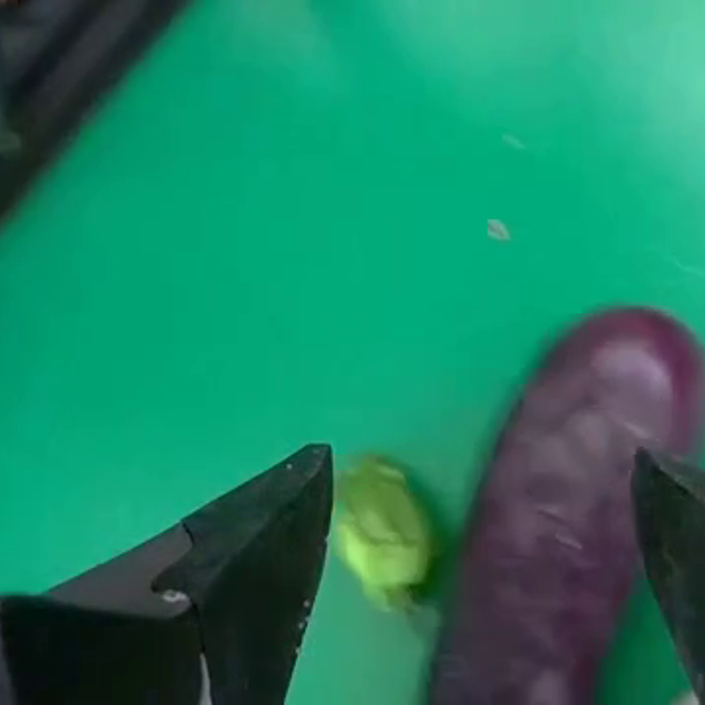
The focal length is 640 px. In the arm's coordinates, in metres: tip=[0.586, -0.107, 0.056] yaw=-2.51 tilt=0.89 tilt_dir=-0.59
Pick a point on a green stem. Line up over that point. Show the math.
Green stem: pixel (382, 533)
Spot straight below the gripper: (529, 503)
Offset right in the picture ≈ -0.041 m
Offset up in the picture ≈ 0.000 m
Picture right, in the arm's axes = (cos(yaw), sin(yaw)) = (cos(-2.51), sin(-2.51)) = (-0.807, -0.590)
Picture up, in the arm's axes = (-sin(yaw), cos(yaw)) = (0.590, -0.807)
Move = offset right · picture right + offset up · picture up = -0.041 · (-0.807, -0.590) + 0.000 · (0.590, -0.807) = (0.033, 0.024) m
Target = tip + move = (0.586, -0.107) + (0.033, 0.024) = (0.619, -0.083) m
Length of the move = √(0.033² + 0.024²) = 0.041 m
Already lined up (within 0.02 m)? 0.041 ≥ 0.02, so no
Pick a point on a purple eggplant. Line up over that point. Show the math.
Purple eggplant: pixel (572, 512)
Spot straight below the gripper: (529, 503)
Offset right in the picture ≈ 0.010 m
Offset up in the picture ≈ -0.002 m
Picture right, in the arm's axes = (cos(yaw), sin(yaw)) = (cos(-2.51), sin(-2.51)) = (-0.807, -0.590)
Picture up, in the arm's axes = (-sin(yaw), cos(yaw)) = (0.590, -0.807)
Move = offset right · picture right + offset up · picture up = 0.010 · (-0.807, -0.590) + (-0.002) · (0.590, -0.807) = (-0.009, -0.004) m
Target = tip + move = (0.586, -0.107) + (-0.009, -0.004) = (0.577, -0.111) m
Length of the move = √((-0.009)² + (-0.004)²) = 0.010 m
Already lined up (within 0.02 m)? 0.010 < 0.02, so yes
